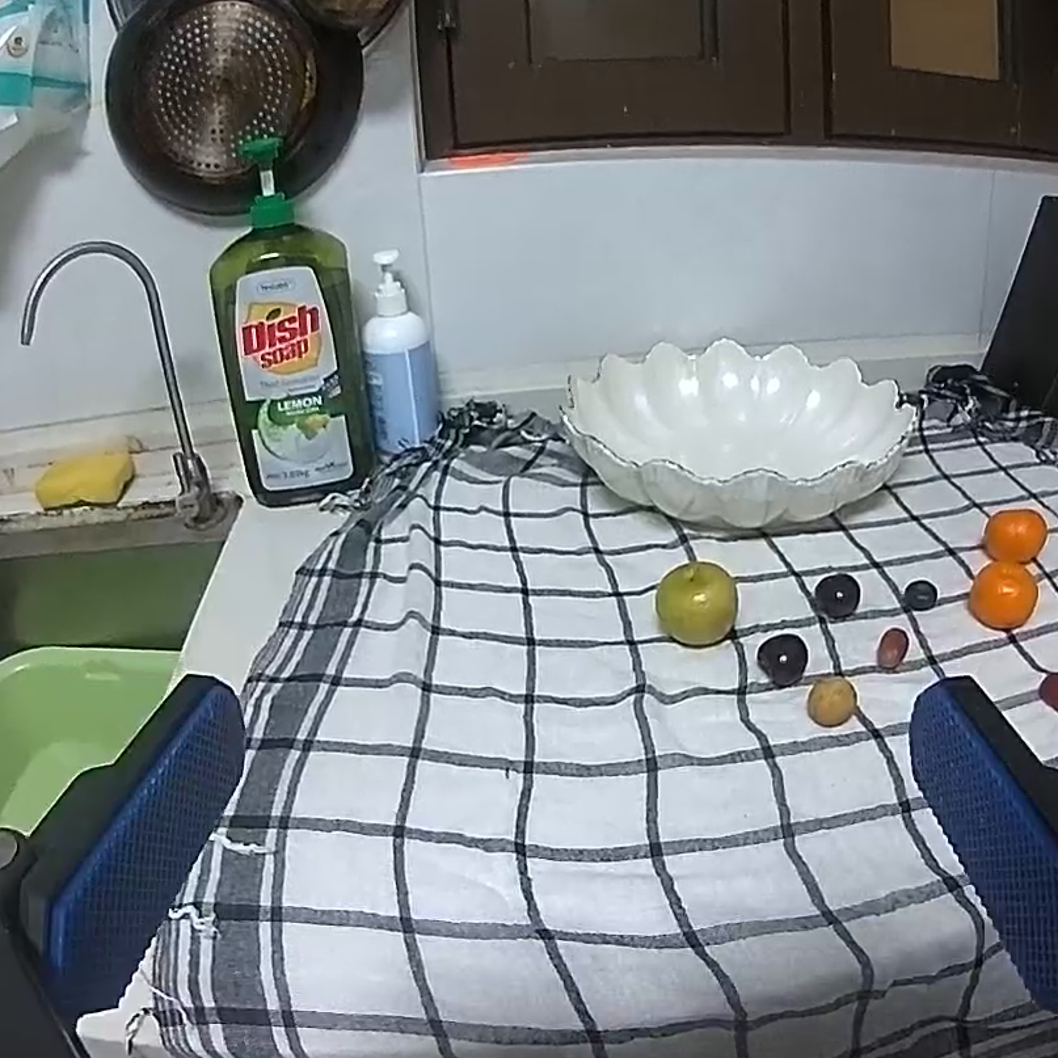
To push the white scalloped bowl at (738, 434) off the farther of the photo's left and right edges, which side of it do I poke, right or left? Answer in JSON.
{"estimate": "right"}

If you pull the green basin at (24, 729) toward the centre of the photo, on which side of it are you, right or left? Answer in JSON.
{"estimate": "right"}

